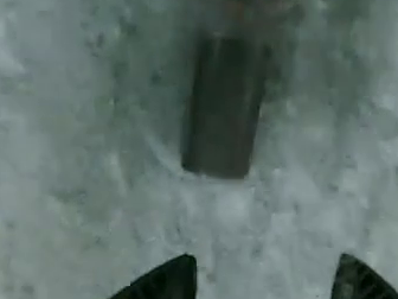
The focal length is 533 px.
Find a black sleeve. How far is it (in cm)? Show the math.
Location: (225, 105)
Edges: (213, 176), (236, 35)
Apparent size = sqrt((236 - 213)^2 + (176 - 35)^2) = 143 px
Physical size: about 3.5 cm
Depth = focal length * physical size / apparent size = 533 * 3.5 / 143 = 13.0 cm
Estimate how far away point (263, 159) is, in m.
0.145
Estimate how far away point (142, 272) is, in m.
0.148
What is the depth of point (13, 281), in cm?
14.9
